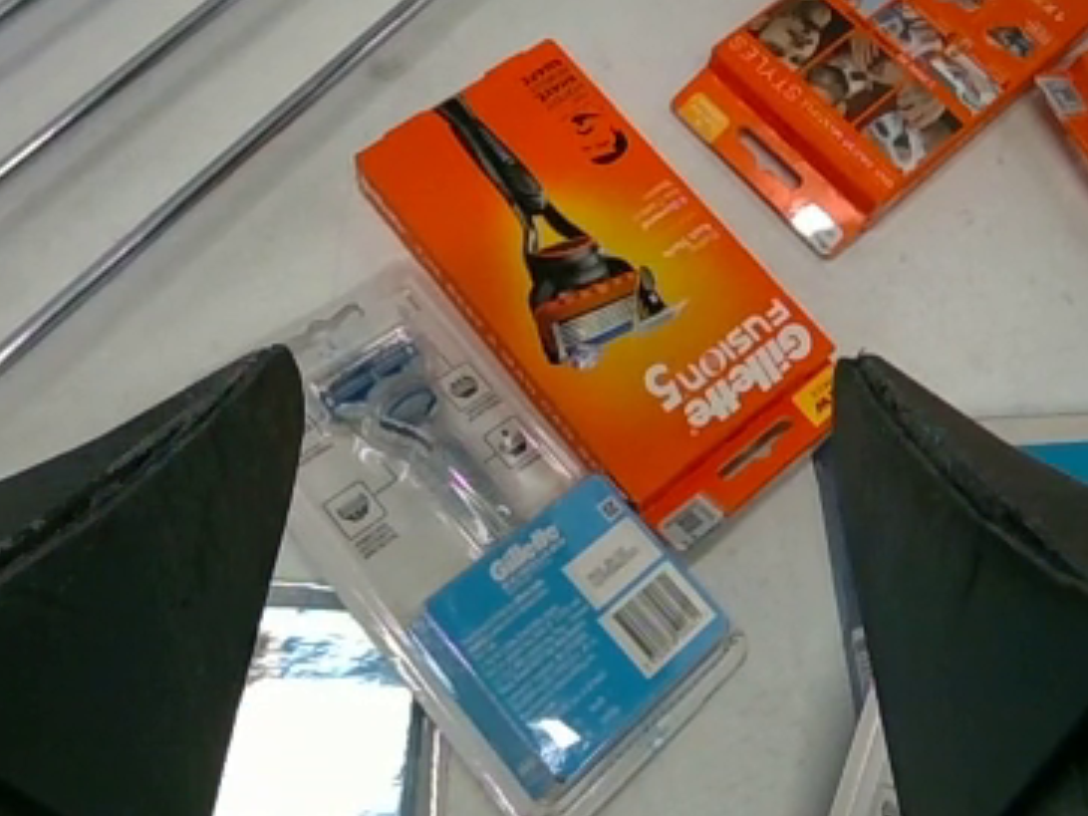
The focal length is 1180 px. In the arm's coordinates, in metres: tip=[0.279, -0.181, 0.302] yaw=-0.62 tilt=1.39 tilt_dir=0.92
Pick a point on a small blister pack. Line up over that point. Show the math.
Small blister pack: pixel (545, 629)
Going straight down, the gripper lands at: (503, 671)
Gap right in the picture ≈ 0.013 m
Gap up in the picture ≈ 0.014 m
Picture right, in the arm's axes = (cos(yaw), sin(yaw)) = (cos(-0.62), sin(-0.62)) = (0.814, -0.581)
Picture up, in the arm's axes = (-sin(yaw), cos(yaw)) = (0.581, 0.814)
Move = gap right * picture right + gap up * picture up = 0.013 * (0.814, -0.581) + 0.014 * (0.581, 0.814) = (0.019, 0.004) m
Target = tip + move = (0.279, -0.181) + (0.019, 0.004) = (0.298, -0.177) m
Length of the move = sqrt(0.019^2 + 0.004^2) = 0.019 m
Already lined up (within 0.02 m)? 0.019 < 0.02, so yes
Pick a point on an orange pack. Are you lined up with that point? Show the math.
Orange pack: pixel (647, 330)
Going straight down, the gripper lands at: (503, 671)
Gap right in the picture ≈ 0.048 m
Gap up in the picture ≈ 0.124 m
Picture right, in the arm's axes = (cos(yaw), sin(yaw)) = (cos(-0.62), sin(-0.62)) = (0.814, -0.581)
Picture up, in the arm's axes = (-sin(yaw), cos(yaw)) = (0.581, 0.814)
Move = gap right * picture right + gap up * picture up = 0.048 * (0.814, -0.581) + 0.124 * (0.581, 0.814) = (0.111, 0.073) m
Target = tip + move = (0.279, -0.181) + (0.111, 0.073) = (0.390, -0.108) m
Length of the move = sqrt(0.111^2 + 0.073^2) = 0.133 m
Lined up (within 0.02 m)? 0.133 >= 0.02, so no
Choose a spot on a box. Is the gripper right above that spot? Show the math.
Box: pixel (877, 67)
Going straight down, the gripper lands at: (503, 671)
Gap right in the picture ≈ 0.146 m
Gap up in the picture ≈ 0.249 m
Picture right, in the arm's axes = (cos(yaw), sin(yaw)) = (cos(-0.62), sin(-0.62)) = (0.814, -0.581)
Picture up, in the arm's axes = (-sin(yaw), cos(yaw)) = (0.581, 0.814)
Move = gap right * picture right + gap up * picture up = 0.146 * (0.814, -0.581) + 0.249 * (0.581, 0.814) = (0.264, 0.118) m
Target = tip + move = (0.279, -0.181) + (0.264, 0.118) = (0.543, -0.063) m
Length of the move = sqrt(0.264^2 + 0.118^2) = 0.289 m
Lined up (within 0.02 m)? 0.289 >= 0.02, so no
